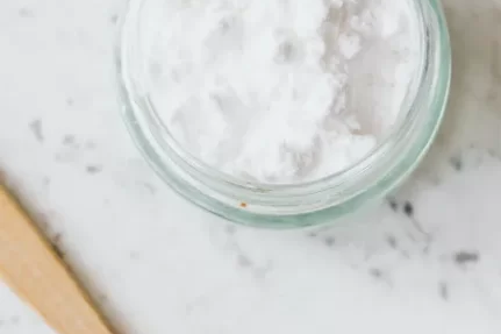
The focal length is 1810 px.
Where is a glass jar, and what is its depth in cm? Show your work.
Pixel: (300, 192)
Edge pixels: (150, 161), (441, 6)
Span in pixels = sqrt((441 - 150)^2 + (161 - 6)^2) = 330 px
Real span ≈ 6.3 cm
Depth = focal length * real span / span in pixels = 1810 * 6.3 / 330 = 34.6 cm
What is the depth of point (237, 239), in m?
0.376
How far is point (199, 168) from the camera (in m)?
0.342
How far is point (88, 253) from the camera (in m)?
0.376
